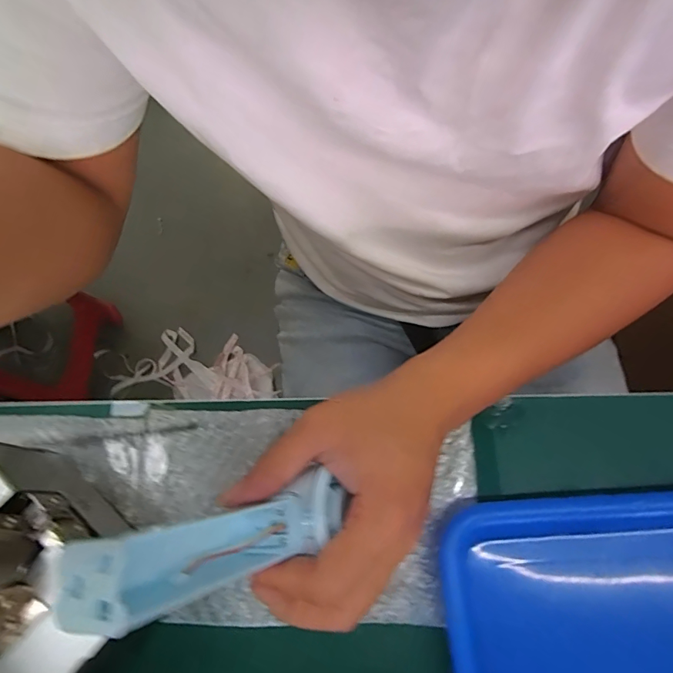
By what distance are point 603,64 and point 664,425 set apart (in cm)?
47.6

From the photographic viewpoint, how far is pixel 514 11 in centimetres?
17.3

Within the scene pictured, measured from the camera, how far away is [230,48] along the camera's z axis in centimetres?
20.0

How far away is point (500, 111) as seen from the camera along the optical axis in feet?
0.69

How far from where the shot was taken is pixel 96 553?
0.13 meters

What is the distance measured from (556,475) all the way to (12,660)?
58.1 centimetres

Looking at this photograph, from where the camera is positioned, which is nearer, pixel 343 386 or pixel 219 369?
pixel 343 386

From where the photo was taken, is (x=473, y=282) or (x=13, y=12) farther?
(x=473, y=282)

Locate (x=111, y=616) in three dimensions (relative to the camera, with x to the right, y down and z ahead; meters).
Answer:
(-0.066, 0.082, 0.126)

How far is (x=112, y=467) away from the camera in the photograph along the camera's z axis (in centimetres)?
28.3

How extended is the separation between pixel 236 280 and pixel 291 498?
104.5cm

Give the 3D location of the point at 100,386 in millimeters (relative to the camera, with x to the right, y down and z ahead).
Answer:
(-580, 124, 1056)

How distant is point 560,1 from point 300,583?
10.19 inches

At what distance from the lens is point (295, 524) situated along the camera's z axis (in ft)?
0.68

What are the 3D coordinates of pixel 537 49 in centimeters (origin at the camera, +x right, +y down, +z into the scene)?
(8.4, -12.1, 18.1)

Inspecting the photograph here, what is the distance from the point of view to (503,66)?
7.53 inches

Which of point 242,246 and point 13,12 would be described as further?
point 242,246

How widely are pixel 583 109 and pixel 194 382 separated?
3.310ft

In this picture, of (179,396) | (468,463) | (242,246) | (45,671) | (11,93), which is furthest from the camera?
(242,246)

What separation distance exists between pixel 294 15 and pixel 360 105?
2.05 inches

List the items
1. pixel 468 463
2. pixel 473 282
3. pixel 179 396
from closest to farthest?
pixel 468 463 < pixel 473 282 < pixel 179 396

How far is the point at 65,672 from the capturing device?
0.18 m

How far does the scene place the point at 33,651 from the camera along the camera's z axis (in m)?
0.18
